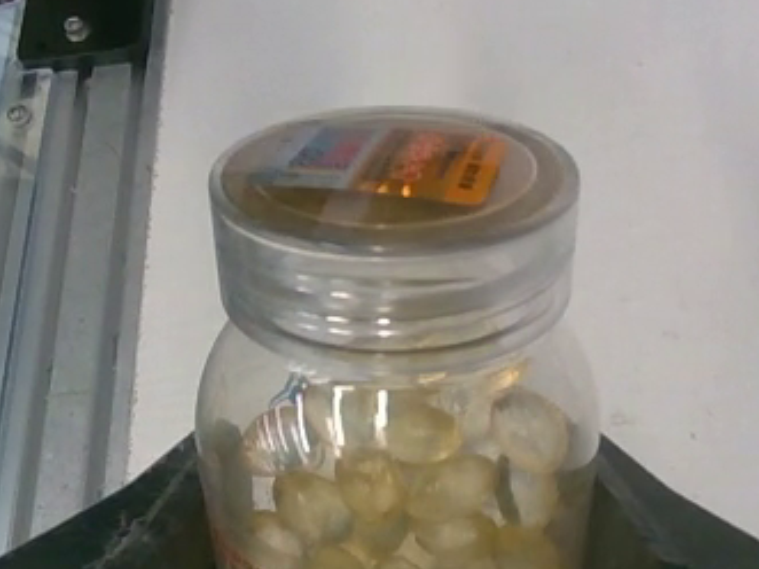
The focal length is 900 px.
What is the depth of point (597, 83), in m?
0.42
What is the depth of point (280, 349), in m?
0.09
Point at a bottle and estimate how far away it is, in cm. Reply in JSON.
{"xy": [395, 430], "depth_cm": 9.0}
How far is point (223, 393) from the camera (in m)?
0.10
